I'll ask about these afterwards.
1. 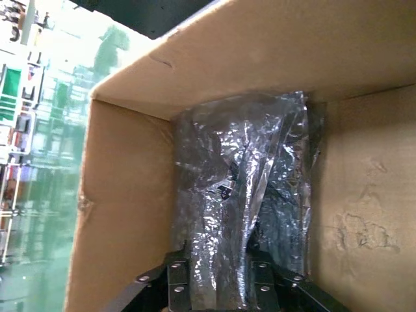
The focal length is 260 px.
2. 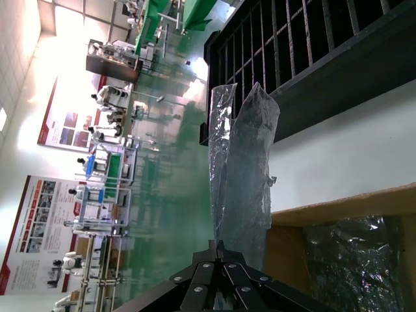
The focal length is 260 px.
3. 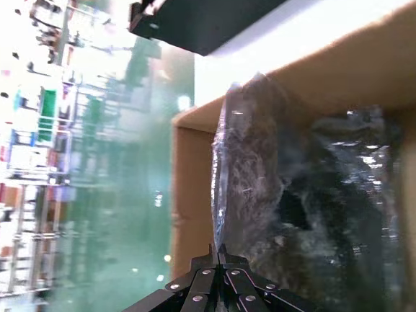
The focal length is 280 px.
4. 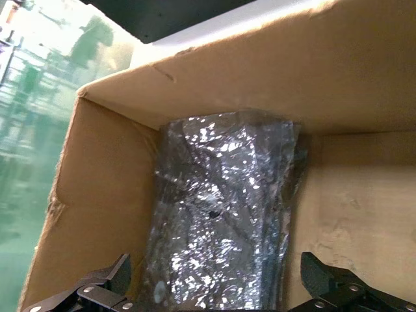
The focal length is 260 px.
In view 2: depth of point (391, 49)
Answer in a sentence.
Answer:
The estimated depth of point (391, 49) from the camera is 33.1 cm.
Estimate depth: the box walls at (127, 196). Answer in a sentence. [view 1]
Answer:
Relative to the camera, the box walls at (127, 196) sit at a depth of 26.7 cm.
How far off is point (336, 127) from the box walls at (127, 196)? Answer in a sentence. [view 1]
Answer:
The actual distance between the box walls at (127, 196) and point (336, 127) is close to 21.3 cm.
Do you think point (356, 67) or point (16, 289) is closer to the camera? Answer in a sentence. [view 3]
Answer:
Looking at point (356, 67) and point (16, 289), the camera sits closer to point (356, 67).
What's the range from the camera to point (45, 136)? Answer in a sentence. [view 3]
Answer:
The scene depth at point (45, 136) is 568.7 cm.
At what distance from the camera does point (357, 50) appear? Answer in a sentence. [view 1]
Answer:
Seen from the camera, point (357, 50) lies at a depth of 15.3 cm.
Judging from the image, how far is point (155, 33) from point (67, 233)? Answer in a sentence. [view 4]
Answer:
Point (155, 33) and point (67, 233) are 38.0 cm apart.
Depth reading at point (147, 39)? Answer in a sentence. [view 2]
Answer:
From where the picture was taken, point (147, 39) is about 543.7 cm away.
